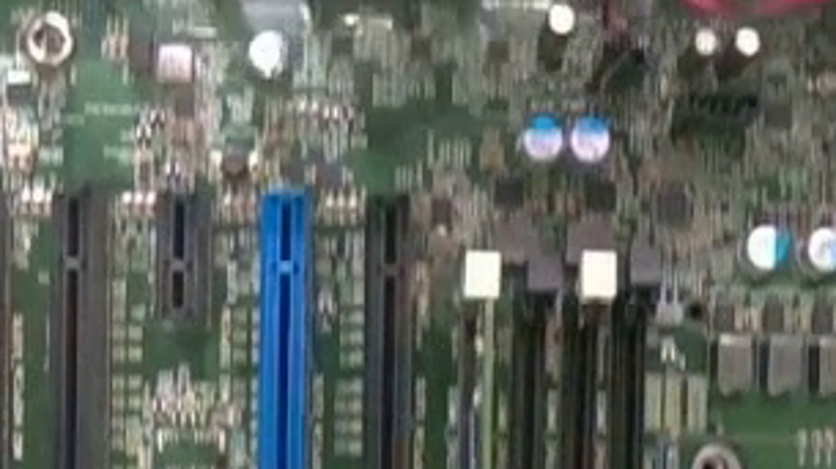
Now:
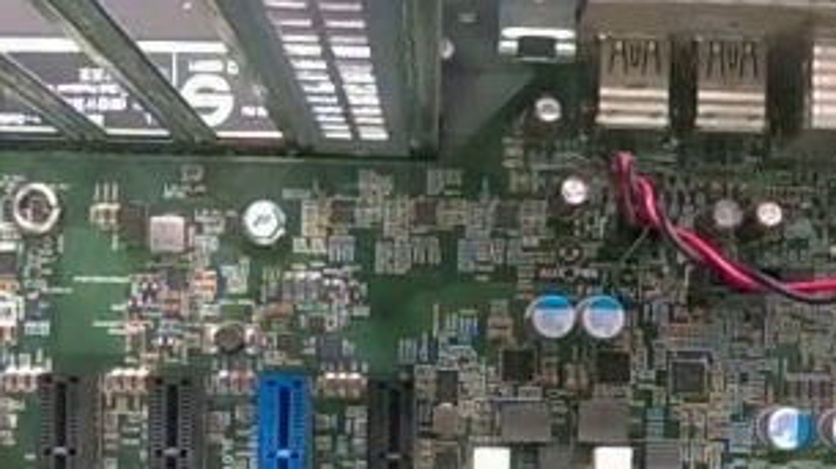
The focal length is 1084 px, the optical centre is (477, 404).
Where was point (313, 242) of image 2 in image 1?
[314, 75]
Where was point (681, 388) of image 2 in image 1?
[664, 215]
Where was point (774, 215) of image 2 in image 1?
[752, 43]
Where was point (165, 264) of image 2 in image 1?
[173, 94]
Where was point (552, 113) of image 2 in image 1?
out of view
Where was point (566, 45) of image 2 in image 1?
out of view
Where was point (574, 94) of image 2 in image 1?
out of view
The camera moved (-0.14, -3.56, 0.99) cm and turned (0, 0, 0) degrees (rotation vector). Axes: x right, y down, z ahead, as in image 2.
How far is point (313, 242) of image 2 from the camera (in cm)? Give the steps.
Match in image 1: (314, 75)
Lens distortion: small
Corrected for the turn = (314, 75) rotated by (0, 0, 0) degrees = (314, 75)
Parallax in y = 75 − 242 = -167 px
Pixels from centre = 75 − 404 = -329 px
Depth = (focal length × move down − pixels from centre × move ahead) ÷ parallax = (1084 × (-3.56) − (-329) × 0.99) ÷ (-167) = (-3859.04 − (-325.71)) ÷ (-167) = -3533.33 ÷ (-167) = 21.2 cm
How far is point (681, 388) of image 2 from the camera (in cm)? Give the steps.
Match in image 1: (664, 215)
Lens distortion: small
Corrected for the turn = (664, 215) rotated by (0, 0, 0) degrees = (664, 215)
Parallax in y = 215 − 388 = -173 px
Pixels from centre = 215 − 404 = -189 px
Depth = (focal length × move down − pixels from centre × move ahead) ÷ parallax = (1084 × (-3.56) − (-189) × 0.99) ÷ (-173) = (-3859.04 − (-187.11)) ÷ (-173) = -3671.93 ÷ (-173) = 21.2 cm
